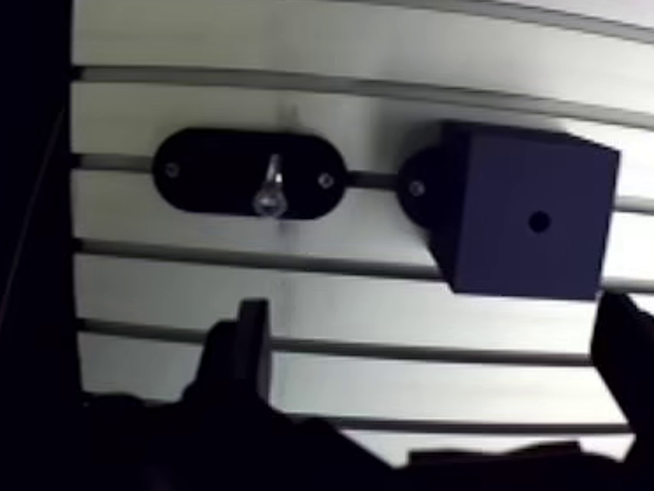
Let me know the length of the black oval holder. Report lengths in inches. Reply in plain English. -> The real-world length of the black oval holder comes to approximately 4.2 inches.
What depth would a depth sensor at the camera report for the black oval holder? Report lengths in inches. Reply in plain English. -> The depth of the black oval holder is 13.8 inches.
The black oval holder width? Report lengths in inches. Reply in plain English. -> The black oval holder has a width of 1.8 inches.
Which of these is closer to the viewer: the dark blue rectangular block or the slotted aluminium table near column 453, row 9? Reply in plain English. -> Of the slotted aluminium table and the dark blue rectangular block, the one nearer the lens is the dark blue rectangular block.
